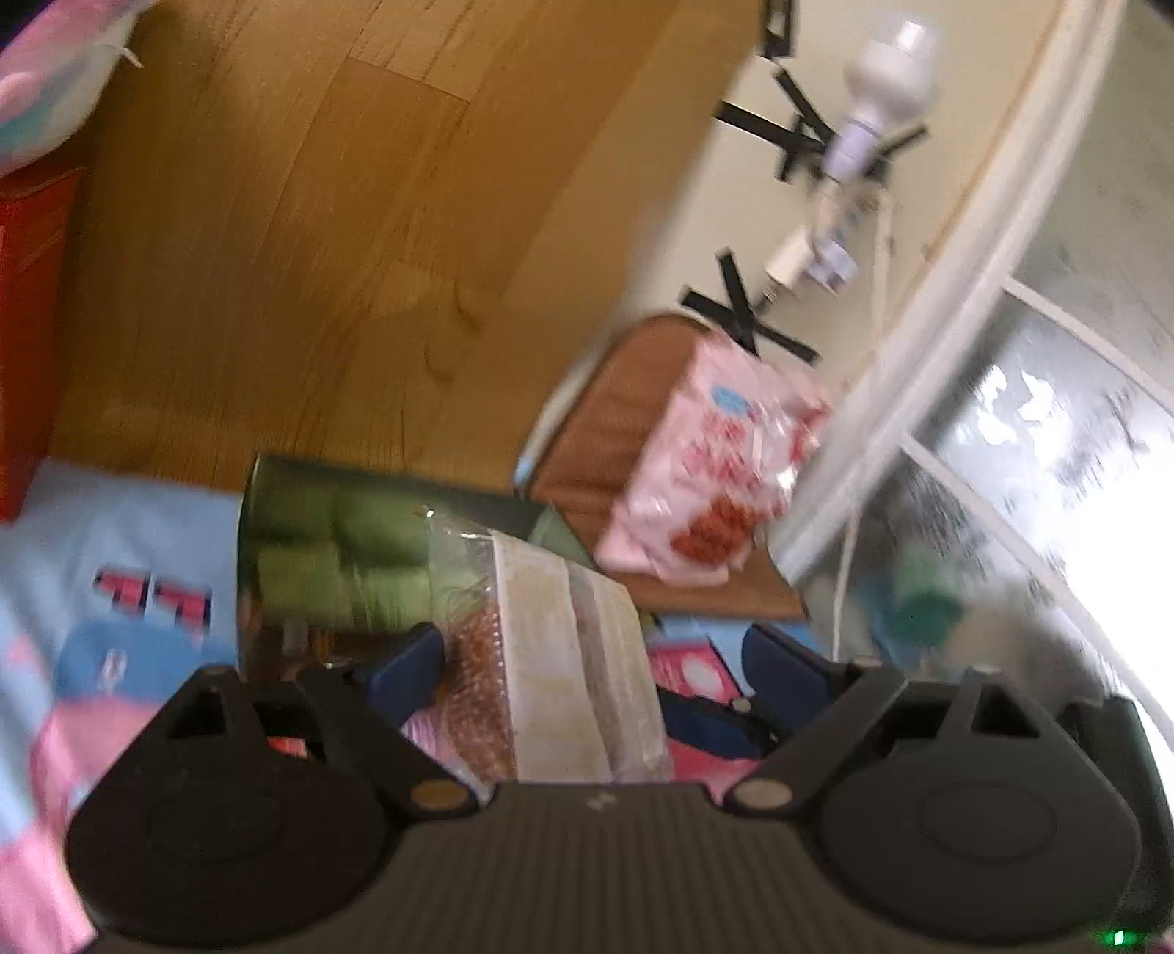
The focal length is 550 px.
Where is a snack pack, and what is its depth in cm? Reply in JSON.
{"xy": [731, 442], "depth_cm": 45.1}
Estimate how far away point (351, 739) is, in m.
0.068
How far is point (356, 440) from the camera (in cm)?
40.3
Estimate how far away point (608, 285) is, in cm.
39.6
